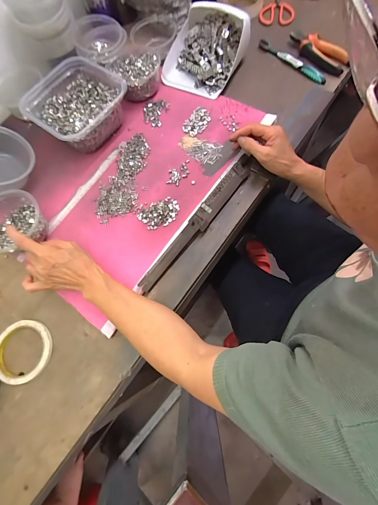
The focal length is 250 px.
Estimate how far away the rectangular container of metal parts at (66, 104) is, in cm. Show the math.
Edge pixels: (41, 79), (118, 128)
Real size across the view ≈ 18.8 cm
Apparent size = √((118 - 41)² + (128 - 79)²) = 91 px
Distance from the camera = focal length × real size / apparent size = 250 × 18.8 / 91 = 51.6 cm
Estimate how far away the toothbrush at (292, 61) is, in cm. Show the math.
Edge pixels: (259, 41), (325, 82)
Real size across the view ≈ 17.3 cm
Apparent size = √((325 - 259)² + (82 - 41)²) = 78 px
Distance from the camera = focal length × real size / apparent size = 250 × 17.3 / 78 = 55.4 cm
